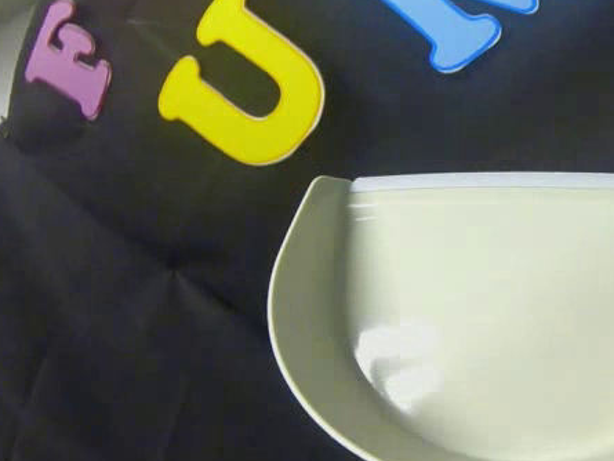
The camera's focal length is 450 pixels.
1. the depth at the cream dustpan at pixel column 531, row 316 in mm?
Its depth is about 146 mm.
2. the depth at the surface at column 613, row 124 in mm?
Its depth is about 489 mm.
3. the depth at the surface at column 370, row 112 in mm?
Its depth is about 621 mm.
4. the depth at the surface at column 574, row 17 in mm?
Its depth is about 439 mm.
